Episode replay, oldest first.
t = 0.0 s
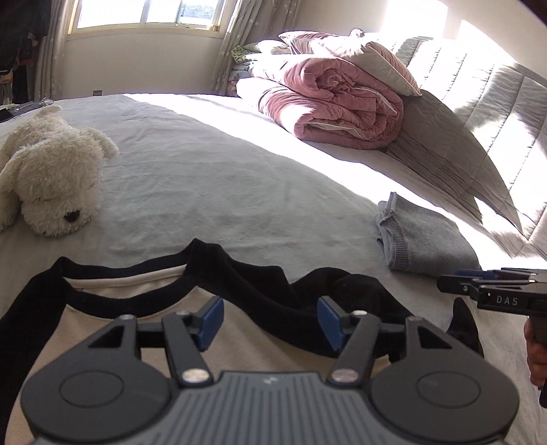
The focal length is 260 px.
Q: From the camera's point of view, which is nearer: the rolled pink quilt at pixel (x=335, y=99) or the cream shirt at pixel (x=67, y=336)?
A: cream shirt
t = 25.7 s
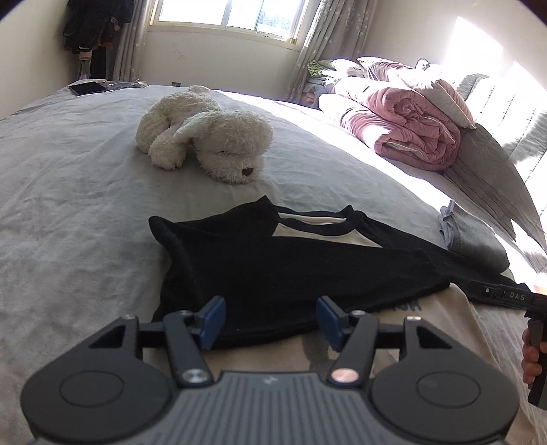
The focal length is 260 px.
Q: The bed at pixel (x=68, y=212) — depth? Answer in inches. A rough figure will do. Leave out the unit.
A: 10
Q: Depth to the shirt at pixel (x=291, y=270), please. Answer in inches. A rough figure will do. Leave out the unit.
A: 10
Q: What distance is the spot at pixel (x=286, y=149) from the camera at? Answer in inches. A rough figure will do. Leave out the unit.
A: 23
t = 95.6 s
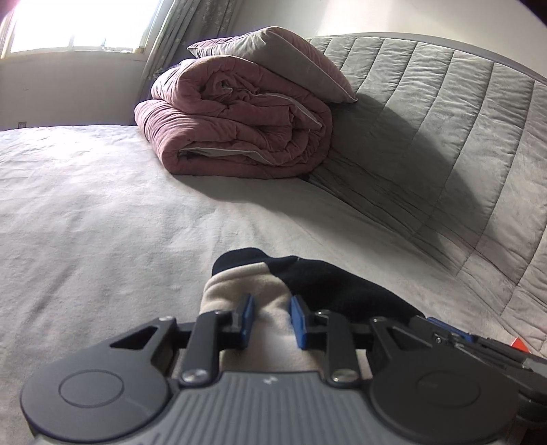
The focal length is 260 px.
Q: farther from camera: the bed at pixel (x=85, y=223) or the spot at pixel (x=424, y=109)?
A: spot at pixel (x=424, y=109)
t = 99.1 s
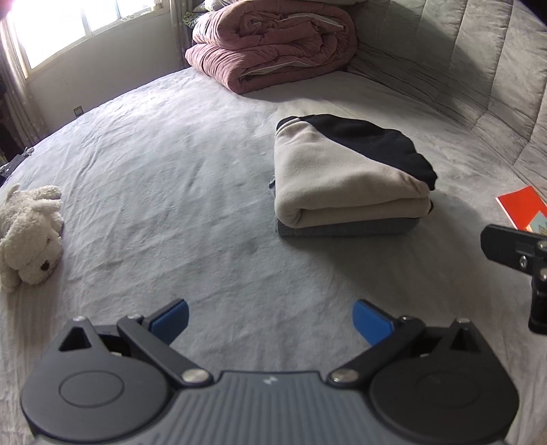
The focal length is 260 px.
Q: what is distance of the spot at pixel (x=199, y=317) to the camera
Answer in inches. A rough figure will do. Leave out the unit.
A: 11
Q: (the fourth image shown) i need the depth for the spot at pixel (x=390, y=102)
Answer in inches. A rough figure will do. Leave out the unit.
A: 22
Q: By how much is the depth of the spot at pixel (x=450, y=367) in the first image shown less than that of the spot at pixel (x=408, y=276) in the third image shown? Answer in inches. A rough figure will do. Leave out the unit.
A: 14
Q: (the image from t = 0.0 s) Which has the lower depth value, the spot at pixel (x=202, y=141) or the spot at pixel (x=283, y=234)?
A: spot at pixel (x=283, y=234)
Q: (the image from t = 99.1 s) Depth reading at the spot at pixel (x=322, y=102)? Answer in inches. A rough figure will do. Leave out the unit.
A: 23
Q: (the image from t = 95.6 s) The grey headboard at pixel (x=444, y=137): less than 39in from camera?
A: Yep.
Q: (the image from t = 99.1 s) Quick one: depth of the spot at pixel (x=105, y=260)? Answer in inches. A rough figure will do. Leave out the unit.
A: 13
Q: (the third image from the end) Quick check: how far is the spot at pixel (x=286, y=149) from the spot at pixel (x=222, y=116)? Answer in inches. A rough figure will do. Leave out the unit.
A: 11
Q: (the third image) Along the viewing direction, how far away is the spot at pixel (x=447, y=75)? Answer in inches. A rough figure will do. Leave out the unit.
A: 19
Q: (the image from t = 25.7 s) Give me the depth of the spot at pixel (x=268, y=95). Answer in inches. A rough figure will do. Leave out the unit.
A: 84
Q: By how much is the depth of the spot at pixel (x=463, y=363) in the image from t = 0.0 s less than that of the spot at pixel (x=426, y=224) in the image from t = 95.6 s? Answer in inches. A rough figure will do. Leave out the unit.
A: 19
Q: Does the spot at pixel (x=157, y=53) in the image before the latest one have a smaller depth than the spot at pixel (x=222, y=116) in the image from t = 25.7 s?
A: Nope.
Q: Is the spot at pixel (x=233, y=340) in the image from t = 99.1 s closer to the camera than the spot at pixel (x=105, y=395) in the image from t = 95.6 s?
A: Nope.
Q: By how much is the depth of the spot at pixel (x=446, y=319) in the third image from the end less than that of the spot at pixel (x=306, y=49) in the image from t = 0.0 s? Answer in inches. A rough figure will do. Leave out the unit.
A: 24
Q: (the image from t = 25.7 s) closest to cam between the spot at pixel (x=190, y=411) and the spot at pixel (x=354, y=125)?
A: spot at pixel (x=190, y=411)
